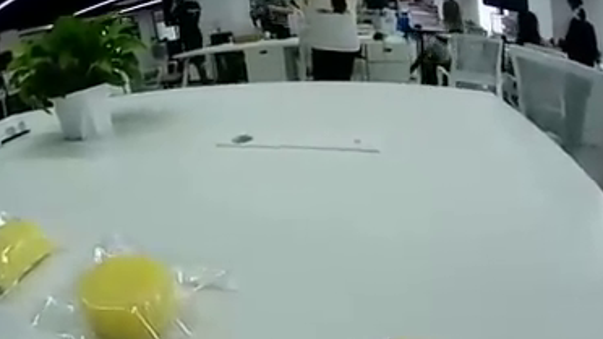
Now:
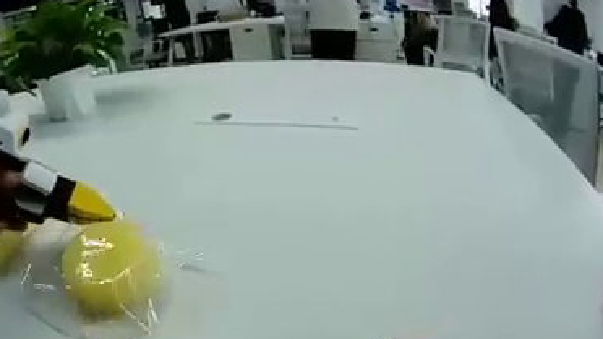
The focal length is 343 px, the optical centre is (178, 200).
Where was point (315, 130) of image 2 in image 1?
[335, 152]
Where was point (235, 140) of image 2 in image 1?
[256, 162]
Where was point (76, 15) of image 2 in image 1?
[93, 32]
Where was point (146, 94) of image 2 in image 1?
[163, 115]
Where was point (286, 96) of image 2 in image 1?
[304, 118]
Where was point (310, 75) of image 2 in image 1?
[327, 96]
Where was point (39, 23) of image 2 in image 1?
[56, 39]
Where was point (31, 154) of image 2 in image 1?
[47, 173]
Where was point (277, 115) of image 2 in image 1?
[297, 137]
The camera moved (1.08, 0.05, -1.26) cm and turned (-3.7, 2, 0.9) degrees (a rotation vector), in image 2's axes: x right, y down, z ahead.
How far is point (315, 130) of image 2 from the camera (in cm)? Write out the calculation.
Match in image 1: (335, 152)
Lens distortion: too large to triangulate
Estimated depth ~ 56.8 cm
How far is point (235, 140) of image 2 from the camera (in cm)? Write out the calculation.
Match in image 1: (256, 162)
Lens distortion: small
Corrected for the turn = (256, 162) rotated by (3.7, -2, -0.9) degrees = (243, 139)
Shift in x = 243 - 235 = 8 px, too small to triangulate
Estimated depth ~ 58.3 cm
